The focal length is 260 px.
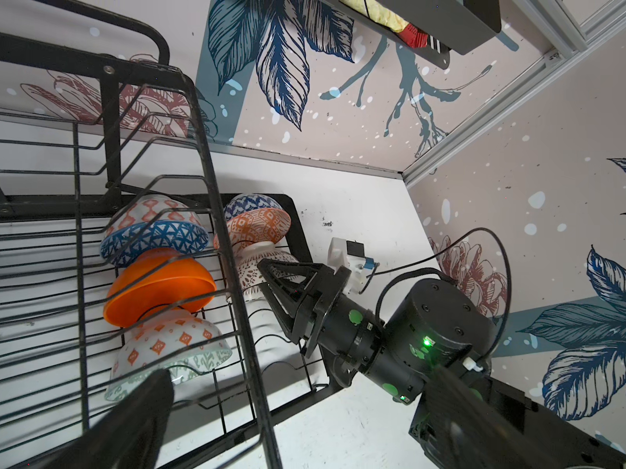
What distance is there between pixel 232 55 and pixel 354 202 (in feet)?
1.257

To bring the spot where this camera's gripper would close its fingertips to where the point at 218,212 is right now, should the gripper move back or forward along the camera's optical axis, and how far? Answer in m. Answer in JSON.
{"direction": "forward", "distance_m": 0.070}

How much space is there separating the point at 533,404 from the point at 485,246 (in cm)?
53.4

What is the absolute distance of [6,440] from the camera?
0.762ft

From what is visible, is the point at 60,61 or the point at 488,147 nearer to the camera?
the point at 60,61

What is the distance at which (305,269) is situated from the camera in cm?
30.6

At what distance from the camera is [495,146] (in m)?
0.670

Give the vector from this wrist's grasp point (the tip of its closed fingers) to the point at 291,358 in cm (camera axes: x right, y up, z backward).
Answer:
(-2.8, -12.9, -31.3)

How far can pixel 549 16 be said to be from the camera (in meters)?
0.435

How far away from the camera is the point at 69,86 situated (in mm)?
357

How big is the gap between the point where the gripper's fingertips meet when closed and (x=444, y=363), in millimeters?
176

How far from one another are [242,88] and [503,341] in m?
0.787

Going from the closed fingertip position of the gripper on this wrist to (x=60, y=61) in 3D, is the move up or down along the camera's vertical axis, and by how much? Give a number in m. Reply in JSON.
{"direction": "up", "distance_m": 0.154}

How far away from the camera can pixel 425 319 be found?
0.691 ft

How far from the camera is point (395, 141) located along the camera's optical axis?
70.8 cm

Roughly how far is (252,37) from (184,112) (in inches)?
6.65

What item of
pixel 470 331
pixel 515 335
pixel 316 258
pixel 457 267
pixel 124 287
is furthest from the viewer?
pixel 457 267

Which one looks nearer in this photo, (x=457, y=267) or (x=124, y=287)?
(x=124, y=287)

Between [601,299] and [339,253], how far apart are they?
551 millimetres

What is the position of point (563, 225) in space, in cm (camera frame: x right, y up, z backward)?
(51.5, 1.8, -57.4)

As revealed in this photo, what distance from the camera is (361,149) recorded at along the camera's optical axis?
2.274 feet

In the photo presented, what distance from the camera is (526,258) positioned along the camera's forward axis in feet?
2.058

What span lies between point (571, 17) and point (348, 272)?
0.588 meters

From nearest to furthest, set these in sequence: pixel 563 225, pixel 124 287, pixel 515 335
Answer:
pixel 124 287 → pixel 563 225 → pixel 515 335

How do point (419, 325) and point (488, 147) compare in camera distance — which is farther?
point (488, 147)

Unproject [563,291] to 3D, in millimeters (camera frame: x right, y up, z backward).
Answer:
(518, -110, -579)

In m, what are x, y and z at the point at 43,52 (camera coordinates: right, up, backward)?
(-0.169, 0.106, -0.153)
